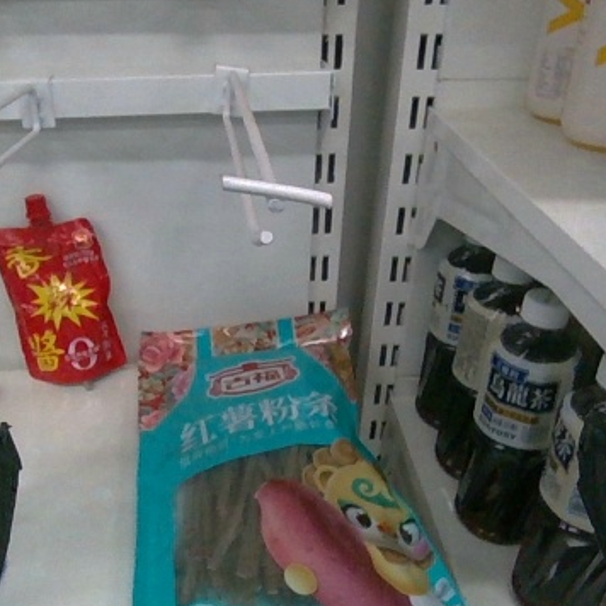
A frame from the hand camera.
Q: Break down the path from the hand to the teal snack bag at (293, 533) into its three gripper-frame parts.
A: 0.032m to the right / 0.268m down / 0.216m forward.
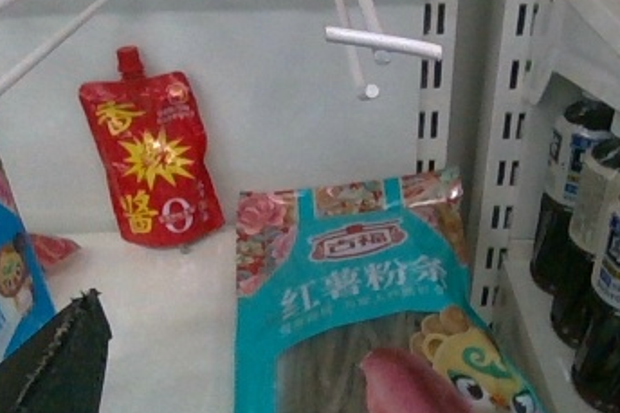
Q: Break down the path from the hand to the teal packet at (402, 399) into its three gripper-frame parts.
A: 0.033m to the right / 0.267m down / 0.221m forward.
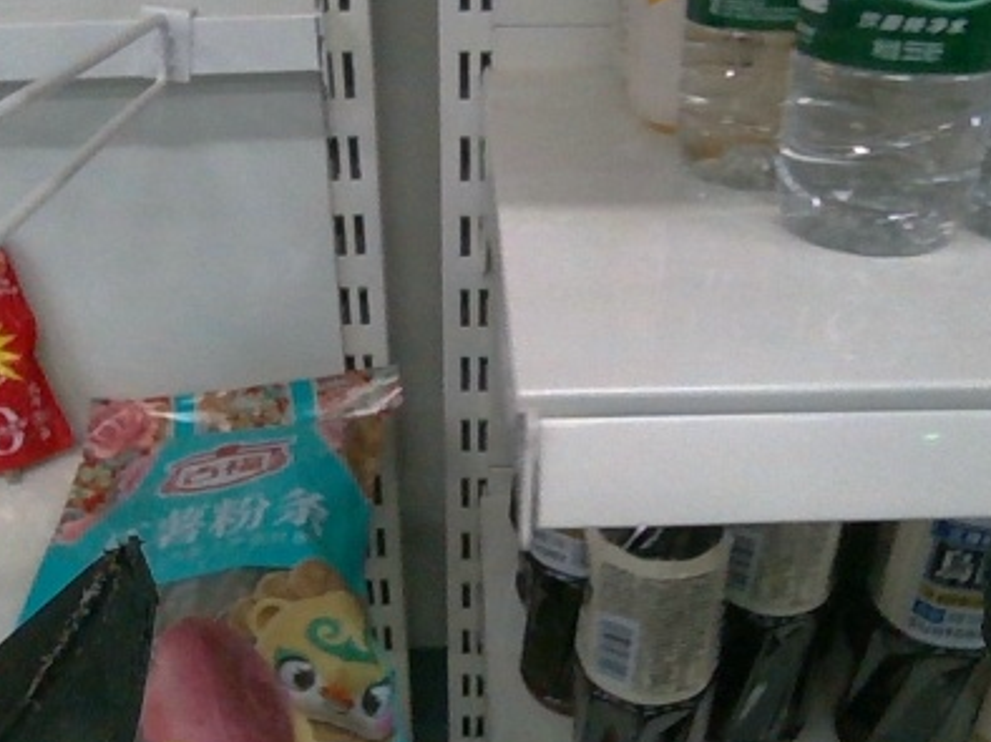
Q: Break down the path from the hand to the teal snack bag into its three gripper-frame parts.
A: 0.098m to the left / 0.271m down / 0.237m forward.
